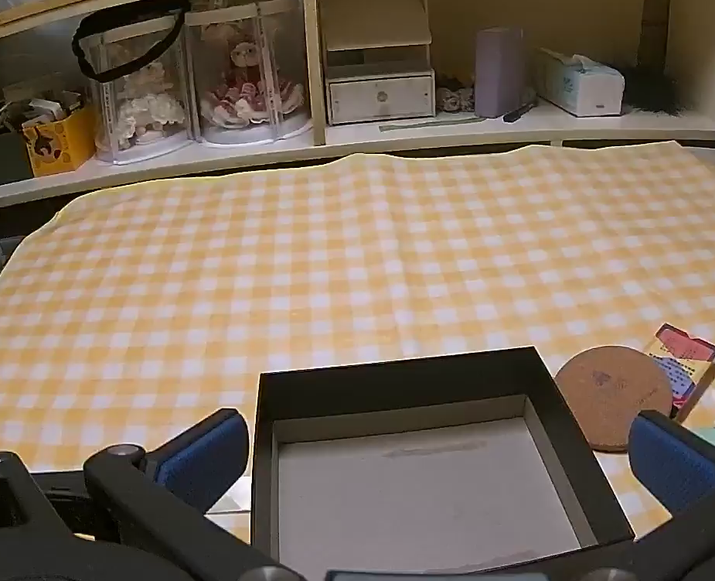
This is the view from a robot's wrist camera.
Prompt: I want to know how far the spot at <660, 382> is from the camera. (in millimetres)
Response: 397 mm

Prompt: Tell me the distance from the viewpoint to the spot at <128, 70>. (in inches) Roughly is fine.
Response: 31 in

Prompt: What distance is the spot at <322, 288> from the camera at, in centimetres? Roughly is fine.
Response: 57 cm

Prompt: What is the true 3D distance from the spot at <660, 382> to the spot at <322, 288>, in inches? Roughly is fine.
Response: 13 in

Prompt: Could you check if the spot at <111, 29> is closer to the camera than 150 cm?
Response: Yes

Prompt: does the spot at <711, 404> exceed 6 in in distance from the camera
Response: Yes

